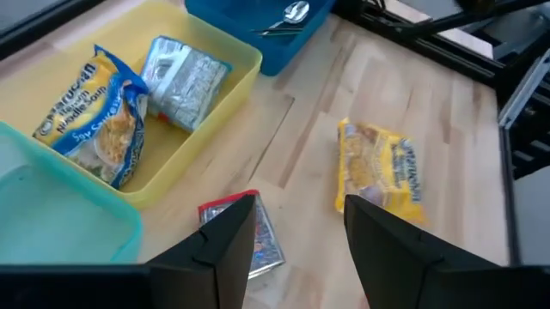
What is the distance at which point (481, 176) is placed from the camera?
1.462ft

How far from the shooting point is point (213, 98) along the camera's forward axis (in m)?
0.38

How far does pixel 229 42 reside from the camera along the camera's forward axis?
1.281 feet

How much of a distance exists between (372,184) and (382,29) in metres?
0.40

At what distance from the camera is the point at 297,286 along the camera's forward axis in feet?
0.98

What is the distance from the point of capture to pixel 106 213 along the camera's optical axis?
29.6 centimetres

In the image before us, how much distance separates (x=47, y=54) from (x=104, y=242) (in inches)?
11.38

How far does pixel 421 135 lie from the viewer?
465 millimetres

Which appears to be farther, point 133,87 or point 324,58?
point 324,58

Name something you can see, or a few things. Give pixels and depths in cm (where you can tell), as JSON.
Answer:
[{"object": "small red box", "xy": [257, 240]}, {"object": "blue-yellow noodle packet", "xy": [90, 120], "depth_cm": 29.1}, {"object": "yellow ramen packet", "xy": [383, 167], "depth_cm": 36.2}, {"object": "silver packet", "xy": [183, 77], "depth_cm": 34.4}]

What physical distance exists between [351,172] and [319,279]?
132 mm

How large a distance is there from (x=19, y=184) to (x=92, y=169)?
79mm

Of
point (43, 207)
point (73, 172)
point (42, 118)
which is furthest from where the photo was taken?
point (42, 118)

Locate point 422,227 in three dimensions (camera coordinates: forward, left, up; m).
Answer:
(0.373, -0.195, -0.094)

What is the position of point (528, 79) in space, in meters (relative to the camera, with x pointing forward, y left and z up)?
(0.517, -0.470, 0.146)

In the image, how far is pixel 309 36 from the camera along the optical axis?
1.692ft

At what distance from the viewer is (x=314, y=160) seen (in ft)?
1.28

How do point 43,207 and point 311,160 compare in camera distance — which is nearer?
point 43,207
